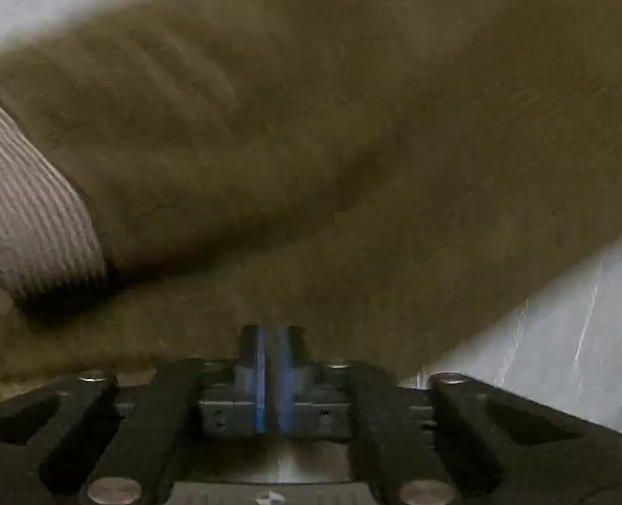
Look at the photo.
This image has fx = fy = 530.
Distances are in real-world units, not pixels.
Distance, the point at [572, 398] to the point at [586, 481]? 19.8 cm
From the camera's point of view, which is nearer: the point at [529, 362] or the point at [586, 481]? The point at [586, 481]
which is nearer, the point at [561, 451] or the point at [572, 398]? The point at [561, 451]
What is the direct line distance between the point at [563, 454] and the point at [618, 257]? 23.2 cm
